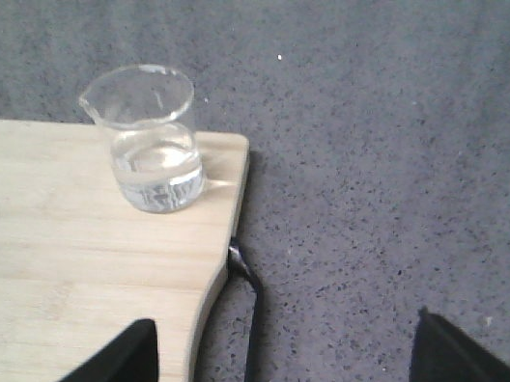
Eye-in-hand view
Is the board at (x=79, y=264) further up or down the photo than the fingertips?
The board at (x=79, y=264) is further up in the photo.
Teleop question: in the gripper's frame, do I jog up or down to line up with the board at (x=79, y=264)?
For pointing at the board at (x=79, y=264), the required vertical shift in the tool frame is down.
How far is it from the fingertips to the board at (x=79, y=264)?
The gap from the gripper tips to the board at (x=79, y=264) is around 147 millimetres.
